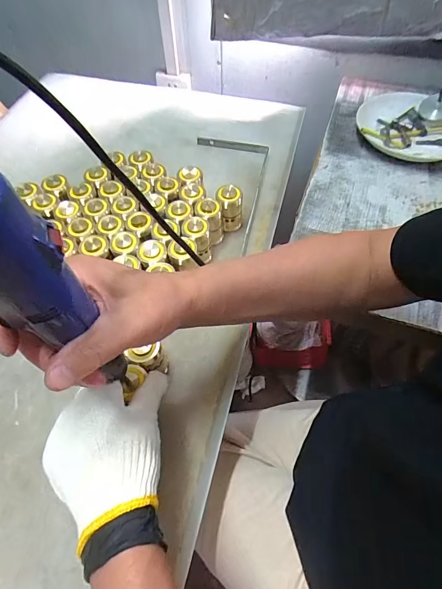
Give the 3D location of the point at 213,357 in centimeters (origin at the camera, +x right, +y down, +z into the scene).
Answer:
(-1.0, 7.8, 43.2)

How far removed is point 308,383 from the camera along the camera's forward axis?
45.93 inches

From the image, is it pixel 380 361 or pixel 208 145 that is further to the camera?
pixel 380 361

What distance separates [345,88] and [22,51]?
0.912 metres

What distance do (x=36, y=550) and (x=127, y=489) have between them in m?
0.161

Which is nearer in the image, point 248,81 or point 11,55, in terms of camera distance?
point 248,81

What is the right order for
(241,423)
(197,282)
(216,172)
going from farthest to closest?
1. (216,172)
2. (241,423)
3. (197,282)

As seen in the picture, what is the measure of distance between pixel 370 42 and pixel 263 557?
871 millimetres

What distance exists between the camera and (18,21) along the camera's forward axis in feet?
3.075

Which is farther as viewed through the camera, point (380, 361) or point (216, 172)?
point (380, 361)

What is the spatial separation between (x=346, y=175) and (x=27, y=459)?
0.612 meters

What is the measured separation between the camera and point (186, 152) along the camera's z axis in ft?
2.089

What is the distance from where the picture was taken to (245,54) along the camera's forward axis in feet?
2.343

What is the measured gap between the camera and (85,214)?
47.9 centimetres

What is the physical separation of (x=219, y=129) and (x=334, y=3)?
0.946 ft

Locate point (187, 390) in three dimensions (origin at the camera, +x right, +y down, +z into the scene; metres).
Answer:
(-0.040, 0.116, 0.417)

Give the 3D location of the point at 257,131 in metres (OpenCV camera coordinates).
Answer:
(0.072, -0.320, 0.684)

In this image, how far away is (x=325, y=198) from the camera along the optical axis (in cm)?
57.0

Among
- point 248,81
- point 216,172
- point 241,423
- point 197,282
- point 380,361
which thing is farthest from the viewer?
point 380,361

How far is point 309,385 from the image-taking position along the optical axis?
1166 millimetres

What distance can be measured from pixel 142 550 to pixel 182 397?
18.8 centimetres

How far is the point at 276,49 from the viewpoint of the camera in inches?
28.15

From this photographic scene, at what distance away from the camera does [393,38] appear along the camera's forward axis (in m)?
0.643
